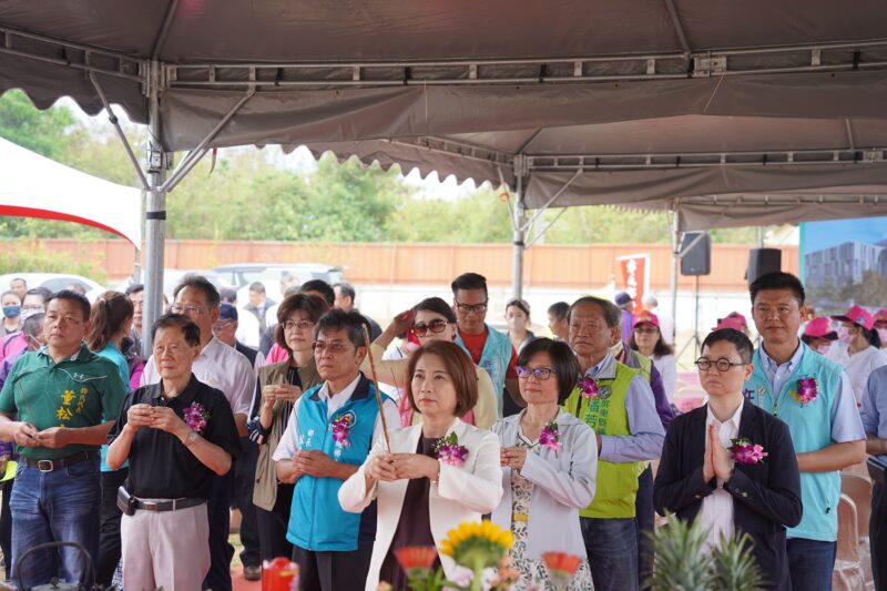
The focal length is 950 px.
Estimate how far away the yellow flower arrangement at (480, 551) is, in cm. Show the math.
Edges: (438, 548), (511, 547)
Physical size ≈ 12.0 cm
Apparent size = √((511 - 438)² + (548 - 547)²) = 73 px
Distance = focal length · physical size / apparent size = 950 · 12.0 / 73 = 156.2 cm
